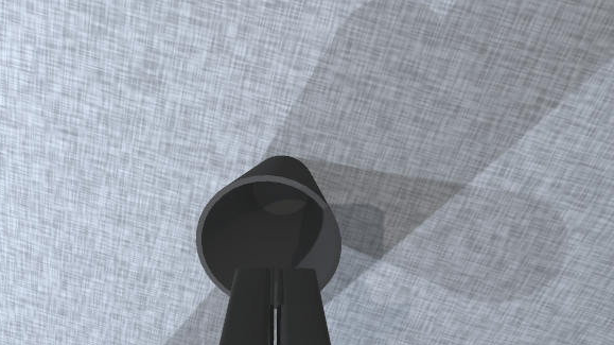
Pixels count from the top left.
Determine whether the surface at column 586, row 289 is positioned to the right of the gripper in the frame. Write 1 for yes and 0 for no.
1
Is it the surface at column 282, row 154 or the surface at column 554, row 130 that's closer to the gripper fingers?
The surface at column 282, row 154.
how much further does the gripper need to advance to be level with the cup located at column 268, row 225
Around 16.6 centimetres.
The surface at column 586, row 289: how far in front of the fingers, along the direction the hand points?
Around 16.8 centimetres.
